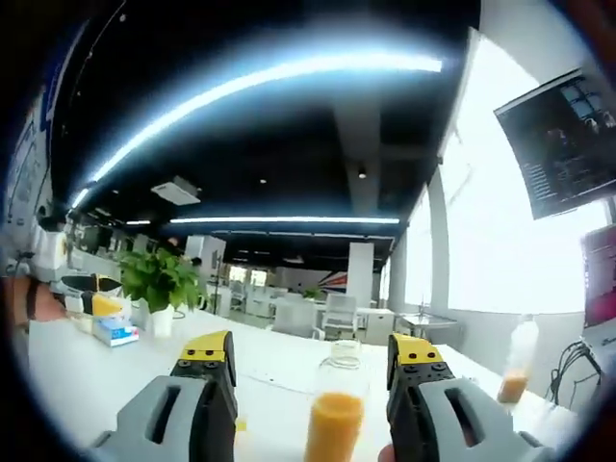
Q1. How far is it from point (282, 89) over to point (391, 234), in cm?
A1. 435.9cm

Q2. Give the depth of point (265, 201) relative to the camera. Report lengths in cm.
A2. 391.3cm

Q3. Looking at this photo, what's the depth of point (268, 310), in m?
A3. 4.429m

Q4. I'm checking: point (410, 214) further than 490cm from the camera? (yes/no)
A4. no

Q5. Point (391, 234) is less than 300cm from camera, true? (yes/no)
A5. no

